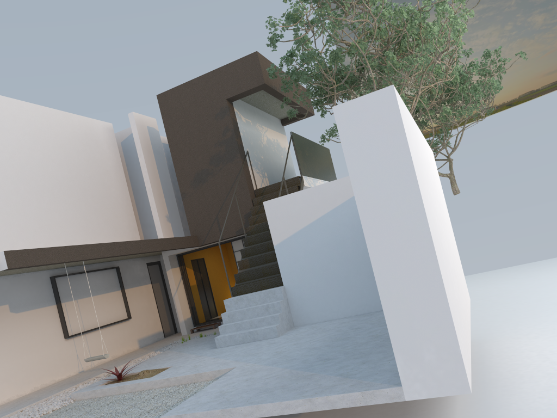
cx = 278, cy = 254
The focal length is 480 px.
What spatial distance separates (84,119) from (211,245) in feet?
14.2

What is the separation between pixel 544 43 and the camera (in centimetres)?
1733

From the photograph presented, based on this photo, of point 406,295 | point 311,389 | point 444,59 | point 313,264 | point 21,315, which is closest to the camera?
point 406,295

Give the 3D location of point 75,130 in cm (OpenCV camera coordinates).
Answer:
(-478, -293, 1134)

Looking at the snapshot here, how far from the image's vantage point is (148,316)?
39.9 feet

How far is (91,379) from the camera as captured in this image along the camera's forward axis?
866 cm

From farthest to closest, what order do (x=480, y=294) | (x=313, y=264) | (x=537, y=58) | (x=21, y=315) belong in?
1. (x=537, y=58)
2. (x=480, y=294)
3. (x=21, y=315)
4. (x=313, y=264)

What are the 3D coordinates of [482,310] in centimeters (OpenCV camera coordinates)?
(406, 112, 956)

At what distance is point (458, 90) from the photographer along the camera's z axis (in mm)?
14205

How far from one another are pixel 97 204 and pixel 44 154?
1.64m

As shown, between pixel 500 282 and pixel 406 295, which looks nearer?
pixel 406 295

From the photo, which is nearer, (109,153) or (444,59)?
(444,59)

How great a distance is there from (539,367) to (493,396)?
0.94 m

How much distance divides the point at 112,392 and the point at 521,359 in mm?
5539

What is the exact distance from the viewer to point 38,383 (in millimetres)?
8909

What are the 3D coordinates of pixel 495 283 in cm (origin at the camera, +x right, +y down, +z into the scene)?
(565, 76, 1248)

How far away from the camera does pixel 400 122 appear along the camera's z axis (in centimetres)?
358

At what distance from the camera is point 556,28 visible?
55.8 feet

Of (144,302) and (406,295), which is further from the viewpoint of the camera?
(144,302)

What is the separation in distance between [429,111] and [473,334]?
8424 mm

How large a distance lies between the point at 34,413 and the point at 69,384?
1.84m

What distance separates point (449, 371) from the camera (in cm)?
359

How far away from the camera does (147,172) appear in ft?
39.9
